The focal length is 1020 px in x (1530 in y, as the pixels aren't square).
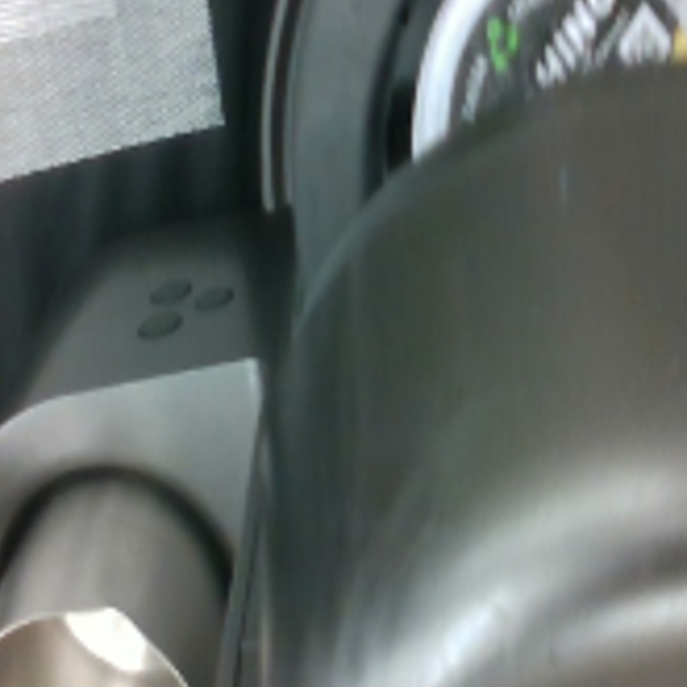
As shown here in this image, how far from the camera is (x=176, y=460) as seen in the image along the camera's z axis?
36.0 centimetres

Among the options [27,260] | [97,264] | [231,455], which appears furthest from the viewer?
[27,260]

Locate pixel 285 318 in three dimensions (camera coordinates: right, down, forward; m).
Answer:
(-0.021, -0.006, 0.367)

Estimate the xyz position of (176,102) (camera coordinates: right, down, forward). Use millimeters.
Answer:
(-76, -73, 463)

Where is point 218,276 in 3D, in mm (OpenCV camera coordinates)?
(-50, -18, 408)

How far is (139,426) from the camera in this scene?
0.358 metres

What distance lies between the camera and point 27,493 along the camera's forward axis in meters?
0.366

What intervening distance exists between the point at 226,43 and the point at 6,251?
5.04 inches

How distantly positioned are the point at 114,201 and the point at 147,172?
0.063 feet

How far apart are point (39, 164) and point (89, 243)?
1.29 inches

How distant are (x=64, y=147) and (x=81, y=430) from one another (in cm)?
14.4

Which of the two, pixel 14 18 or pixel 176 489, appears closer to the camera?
pixel 176 489

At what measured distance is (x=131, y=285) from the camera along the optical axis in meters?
0.419

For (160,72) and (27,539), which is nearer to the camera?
(27,539)

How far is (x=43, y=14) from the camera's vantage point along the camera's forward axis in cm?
45.7

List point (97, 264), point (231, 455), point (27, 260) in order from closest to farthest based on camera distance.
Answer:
point (231, 455)
point (97, 264)
point (27, 260)

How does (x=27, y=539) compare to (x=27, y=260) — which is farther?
(x=27, y=260)

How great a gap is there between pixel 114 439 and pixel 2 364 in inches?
6.63

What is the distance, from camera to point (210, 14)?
1.483 feet

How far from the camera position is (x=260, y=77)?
457 mm

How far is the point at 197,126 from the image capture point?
0.465 metres

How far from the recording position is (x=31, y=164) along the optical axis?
0.476m

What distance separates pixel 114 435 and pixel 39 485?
3.1cm
